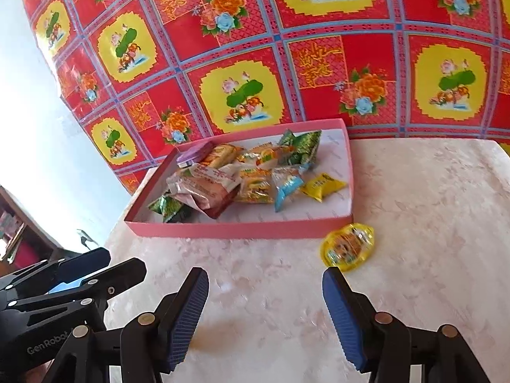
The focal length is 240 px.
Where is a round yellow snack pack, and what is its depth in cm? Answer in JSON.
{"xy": [347, 246], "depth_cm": 18.7}
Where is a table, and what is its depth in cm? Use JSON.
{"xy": [441, 221], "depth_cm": 18.9}
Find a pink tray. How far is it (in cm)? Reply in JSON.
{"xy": [235, 229], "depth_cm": 23.2}
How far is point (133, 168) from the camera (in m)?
0.453
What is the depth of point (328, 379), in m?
0.135
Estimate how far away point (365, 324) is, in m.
0.070
